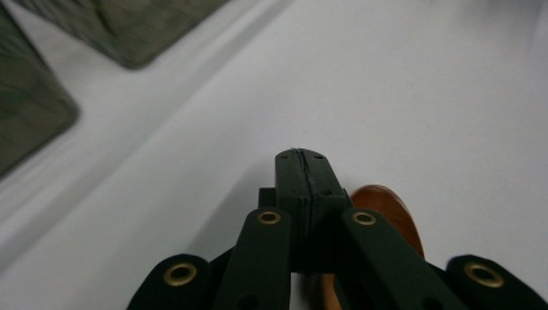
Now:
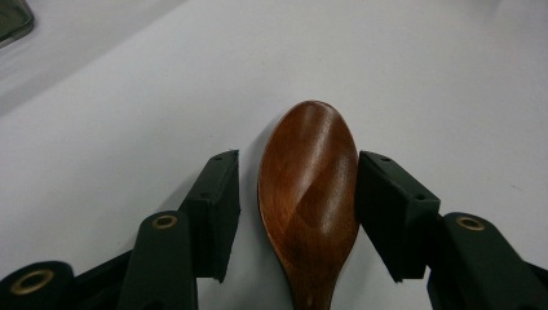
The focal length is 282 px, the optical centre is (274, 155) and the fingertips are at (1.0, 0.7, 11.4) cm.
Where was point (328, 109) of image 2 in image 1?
[389, 193]
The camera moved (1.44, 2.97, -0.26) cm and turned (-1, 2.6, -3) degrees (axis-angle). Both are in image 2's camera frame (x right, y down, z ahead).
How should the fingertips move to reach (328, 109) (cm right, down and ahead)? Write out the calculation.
Same point in image 1: (389, 193)
Lens distortion: small
Corrected for the turn = (389, 193) rotated by (1, -2.6, 3) degrees = (372, 193)
Shift in y = 193 − 109 = 84 px
Pixels from centre = 193 − 155 = 38 px
Depth = (focal length × move down − pixels from centre × move ahead) / shift = (282 × 2.97 − 38 × (-0.26)) / 84 = (837.54 − (-9.88)) / 84 = 847.42 / 84 = 10.1 cm
Right of the camera = (x − centre x) × depth / focal length = (328 − 274) × 10.1 / 282 = 1.9 cm
Down from the camera = (y − centre y) × depth / focal length = (109 − 155) × 10.1 / 282 = -1.6 cm
Offset = (right, down, depth) − fingertips = (1.9, -1.6, 10.1) − (1.0, 0.7, 11.4) = (0.9, -2.3, -1.3) cm
Between the fingers? no
